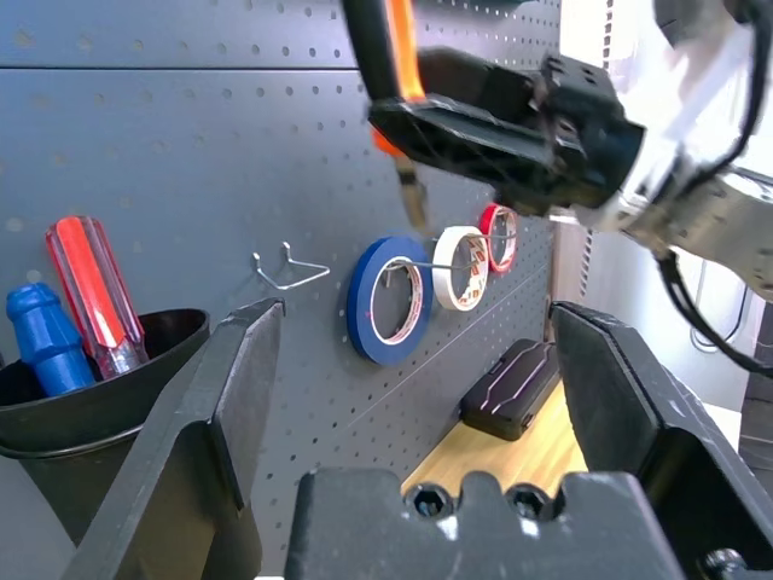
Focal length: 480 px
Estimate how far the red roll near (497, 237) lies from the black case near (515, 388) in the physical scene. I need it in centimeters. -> 19.6
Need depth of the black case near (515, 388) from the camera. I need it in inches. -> 24.2
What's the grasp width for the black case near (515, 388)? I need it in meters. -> 0.081
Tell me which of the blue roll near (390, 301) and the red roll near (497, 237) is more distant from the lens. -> red roll
